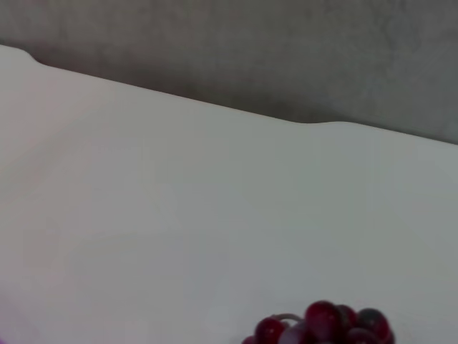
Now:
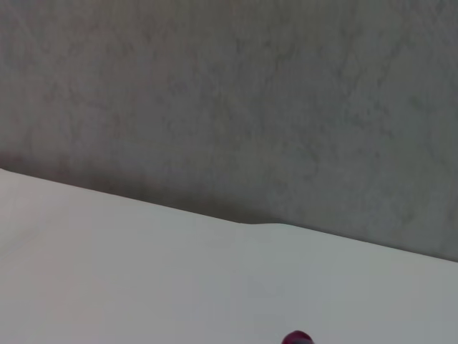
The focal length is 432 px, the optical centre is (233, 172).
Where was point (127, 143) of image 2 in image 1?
[168, 31]
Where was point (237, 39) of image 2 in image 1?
out of view
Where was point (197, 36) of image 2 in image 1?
out of view
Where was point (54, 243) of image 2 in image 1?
[100, 151]
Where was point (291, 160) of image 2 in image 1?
[360, 48]
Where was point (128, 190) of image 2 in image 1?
[173, 84]
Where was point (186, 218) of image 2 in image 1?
[237, 118]
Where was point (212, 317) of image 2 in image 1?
[268, 235]
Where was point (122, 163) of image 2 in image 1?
[164, 53]
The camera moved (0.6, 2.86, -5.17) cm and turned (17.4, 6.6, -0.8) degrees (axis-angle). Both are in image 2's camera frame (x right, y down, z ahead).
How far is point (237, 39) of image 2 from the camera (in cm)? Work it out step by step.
In image 1: out of view, so can't triangulate
Depth ~ 47.0 cm
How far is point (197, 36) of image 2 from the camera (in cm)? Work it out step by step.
In image 1: out of view, so can't triangulate
Depth ~ 48.1 cm
